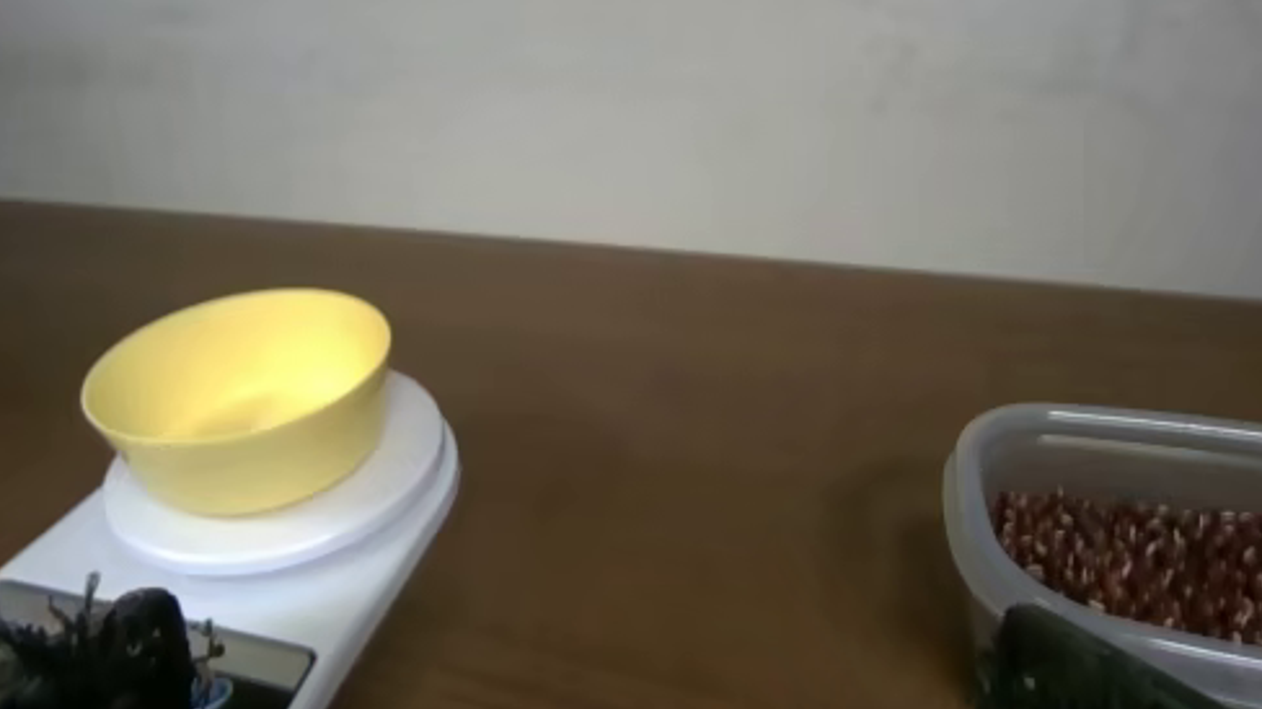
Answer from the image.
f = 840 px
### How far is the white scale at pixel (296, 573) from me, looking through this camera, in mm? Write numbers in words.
Three hundred eighteen millimetres

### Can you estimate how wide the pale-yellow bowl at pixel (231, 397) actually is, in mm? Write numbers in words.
One hundred seven millimetres

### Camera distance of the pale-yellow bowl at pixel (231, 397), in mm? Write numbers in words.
Three hundred eighty-nine millimetres

